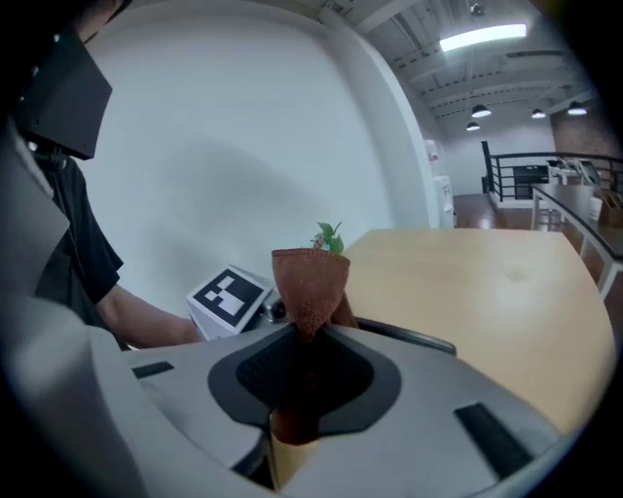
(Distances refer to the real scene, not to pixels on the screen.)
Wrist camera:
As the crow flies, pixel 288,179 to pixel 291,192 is 57 millimeters.
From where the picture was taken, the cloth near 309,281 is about 98 millimeters away.
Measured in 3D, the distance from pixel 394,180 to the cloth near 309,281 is 1325 millimeters.
